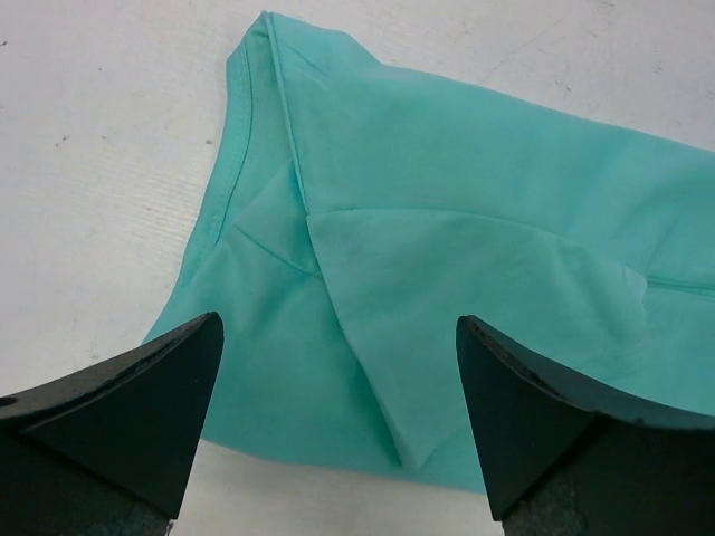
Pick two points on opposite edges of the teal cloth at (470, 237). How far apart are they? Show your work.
True size ≈ 21.9 cm
Edge pixels: (402, 478), (511, 97)
Size in pixels = sqrt((511 - 402)^2 + (478 - 97)^2) = 396 px
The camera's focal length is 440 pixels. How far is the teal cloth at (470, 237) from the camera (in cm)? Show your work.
Distance from the camera = focal length * true size / size in pixels = 440 * 21.9 / 396 = 24.3 cm
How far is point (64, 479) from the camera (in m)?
0.07
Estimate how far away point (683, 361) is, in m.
0.26
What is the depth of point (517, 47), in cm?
25.7
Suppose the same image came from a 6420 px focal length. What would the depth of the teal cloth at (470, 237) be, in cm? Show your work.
Distance from the camera = focal length * true size / size in pixels = 6420 * 21.9 / 396 = 355.0 cm
